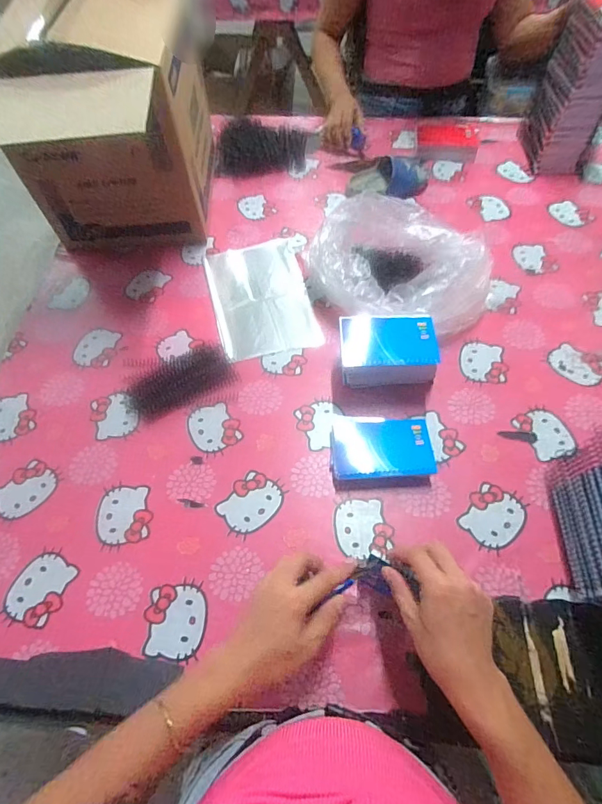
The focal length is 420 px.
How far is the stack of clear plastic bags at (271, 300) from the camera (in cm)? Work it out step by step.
Opposite edges: (250, 247), (275, 354)
Physical span ≈ 20.0 cm
Span in pixels = √((275 − 250)² + (354 − 247)²) = 110 px
Distance = focal length × physical span / span in pixels = 420 × 20.0 / 110 = 76.4 cm
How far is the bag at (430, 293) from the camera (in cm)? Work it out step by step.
Opposite edges: (309, 245), (490, 287)
Physical span ≈ 31.2 cm
Span in pixels = √((490 − 309)² + (287 − 245)²) = 186 px
Distance = focal length × physical span / span in pixels = 420 × 31.2 / 186 = 70.5 cm
